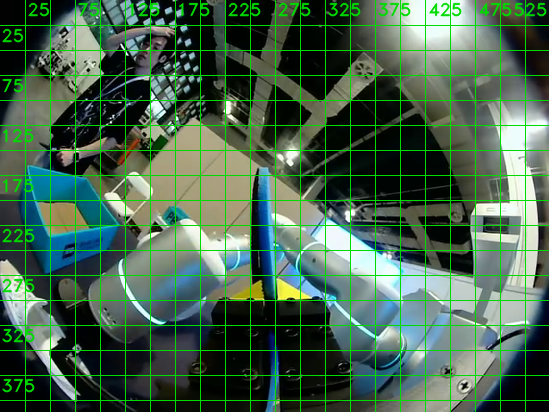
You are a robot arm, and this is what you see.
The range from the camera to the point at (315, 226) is 2.10 meters.
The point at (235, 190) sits 2.15 meters from the camera.
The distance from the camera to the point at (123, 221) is 1.53 meters.
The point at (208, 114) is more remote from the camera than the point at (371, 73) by 5.67 meters.
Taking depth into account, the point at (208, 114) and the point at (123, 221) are 9.58 meters apart.
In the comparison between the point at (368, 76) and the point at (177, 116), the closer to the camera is the point at (368, 76).
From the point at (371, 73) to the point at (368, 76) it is 0.12 meters.
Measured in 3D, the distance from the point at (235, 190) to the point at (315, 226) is 1.06 meters.
